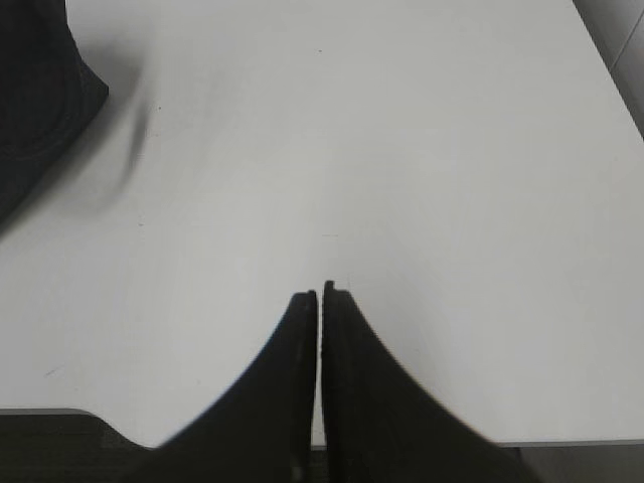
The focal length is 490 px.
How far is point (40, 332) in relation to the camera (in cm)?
35.0

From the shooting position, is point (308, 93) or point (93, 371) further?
point (308, 93)

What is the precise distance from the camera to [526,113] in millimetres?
460

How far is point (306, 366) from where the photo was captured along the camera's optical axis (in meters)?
0.09

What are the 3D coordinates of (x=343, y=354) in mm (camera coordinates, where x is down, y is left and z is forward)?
(24, -3, 89)

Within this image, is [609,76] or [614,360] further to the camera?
[609,76]

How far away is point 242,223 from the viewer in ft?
1.31

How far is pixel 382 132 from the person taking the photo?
45.2 cm

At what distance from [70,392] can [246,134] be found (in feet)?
0.82

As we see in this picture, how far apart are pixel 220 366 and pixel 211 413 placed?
0.28 meters

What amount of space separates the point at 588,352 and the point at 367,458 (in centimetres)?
32.7

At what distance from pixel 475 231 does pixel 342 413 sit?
0.34 meters

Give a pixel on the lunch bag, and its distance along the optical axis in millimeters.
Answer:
(35, 91), 356 millimeters

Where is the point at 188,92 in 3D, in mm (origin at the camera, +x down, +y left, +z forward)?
(-129, 133, 487)

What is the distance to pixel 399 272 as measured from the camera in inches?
14.58

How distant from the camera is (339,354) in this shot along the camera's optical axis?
0.09 m

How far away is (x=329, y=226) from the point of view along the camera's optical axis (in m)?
0.40
